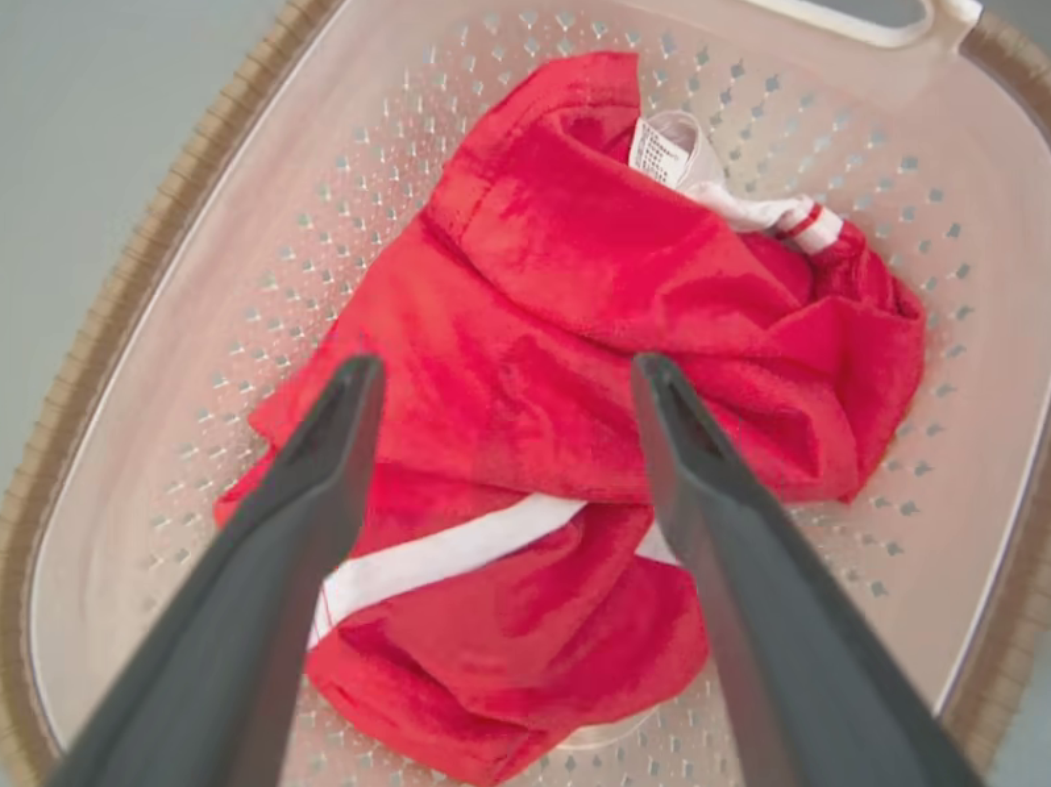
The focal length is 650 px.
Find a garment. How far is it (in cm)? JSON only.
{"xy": [507, 632], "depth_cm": 21.5}
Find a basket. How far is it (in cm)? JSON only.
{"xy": [923, 121], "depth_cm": 18.6}
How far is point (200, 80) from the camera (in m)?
0.364
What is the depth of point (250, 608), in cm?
7.0
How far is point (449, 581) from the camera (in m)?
0.219
